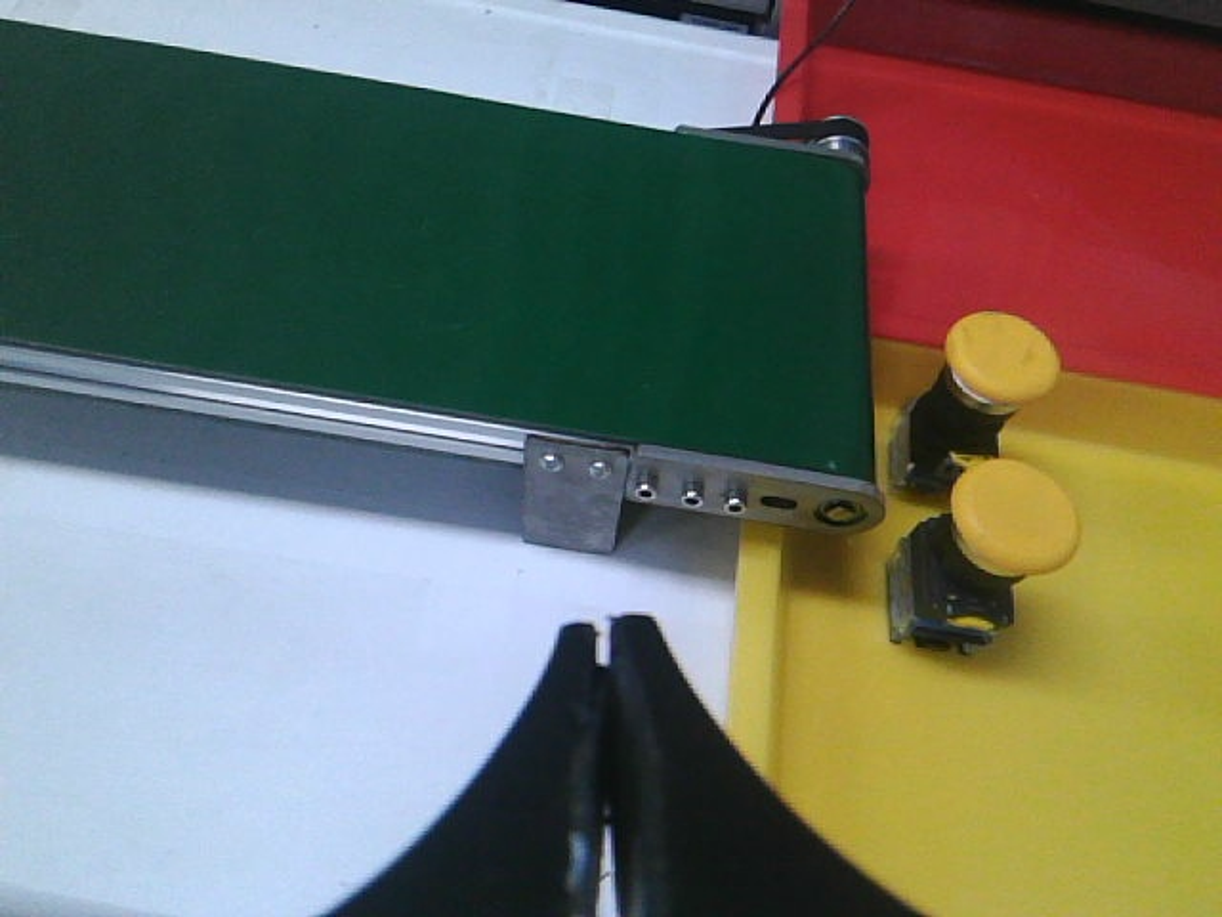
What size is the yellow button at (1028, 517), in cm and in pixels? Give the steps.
Actual size ≈ 3.6 cm
Edges: (953, 517), (1075, 517)
Size in pixels = 1075 − 953 = 122 px
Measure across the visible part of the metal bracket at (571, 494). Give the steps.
Actual size ≈ 3.2 cm
Edges: (526, 489), (621, 501)
Size in pixels = √((621 − 526)² + (501 − 489)²) = 96 px
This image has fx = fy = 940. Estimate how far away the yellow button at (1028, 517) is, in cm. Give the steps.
Depth = focal length × actual size / size in pixels = 940 × 3.6 / 122 = 27.7 cm
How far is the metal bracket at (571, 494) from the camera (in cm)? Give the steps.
Depth = focal length × actual size / size in pixels = 940 × 3.2 / 96 = 31.3 cm
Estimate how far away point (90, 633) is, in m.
0.313
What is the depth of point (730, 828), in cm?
7.1
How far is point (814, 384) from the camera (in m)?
0.308
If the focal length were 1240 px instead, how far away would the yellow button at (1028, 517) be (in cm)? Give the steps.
Depth = focal length × actual size / size in pixels = 1240 × 3.6 / 122 = 36.6 cm
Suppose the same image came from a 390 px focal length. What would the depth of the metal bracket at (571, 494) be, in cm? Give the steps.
Depth = focal length × actual size / size in pixels = 390 × 3.2 / 96 = 13.0 cm
